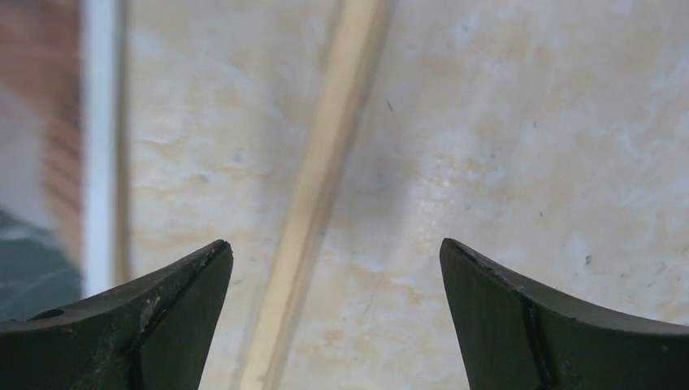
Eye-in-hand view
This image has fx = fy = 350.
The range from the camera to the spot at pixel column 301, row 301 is 0.225 m.
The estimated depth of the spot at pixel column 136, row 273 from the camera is 0.221 m.
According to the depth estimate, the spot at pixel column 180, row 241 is 0.215 m from the camera.
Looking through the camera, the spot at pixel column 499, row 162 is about 0.203 m away.
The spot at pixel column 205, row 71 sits 0.192 m from the camera.
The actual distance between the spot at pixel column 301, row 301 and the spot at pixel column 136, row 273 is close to 0.106 m.
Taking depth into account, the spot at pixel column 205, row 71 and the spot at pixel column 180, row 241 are 0.102 m apart.
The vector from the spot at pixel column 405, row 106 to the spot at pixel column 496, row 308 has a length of 0.129 m.
